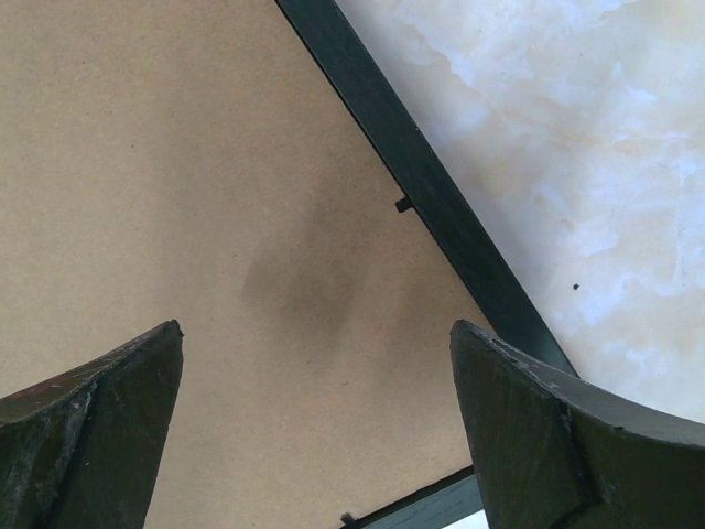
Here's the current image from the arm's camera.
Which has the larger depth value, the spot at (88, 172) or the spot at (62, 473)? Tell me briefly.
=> Probably the spot at (88, 172).
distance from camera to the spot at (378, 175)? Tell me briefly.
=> I'd say 6.7 in.
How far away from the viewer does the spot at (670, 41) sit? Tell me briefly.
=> Maybe 6.2 in.
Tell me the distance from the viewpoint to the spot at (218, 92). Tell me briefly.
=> Around 6.7 in.
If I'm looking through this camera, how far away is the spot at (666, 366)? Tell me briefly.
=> It's roughly 7.0 in from the lens.
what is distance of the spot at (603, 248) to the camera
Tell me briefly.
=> The camera is 6.8 in from the spot at (603, 248).
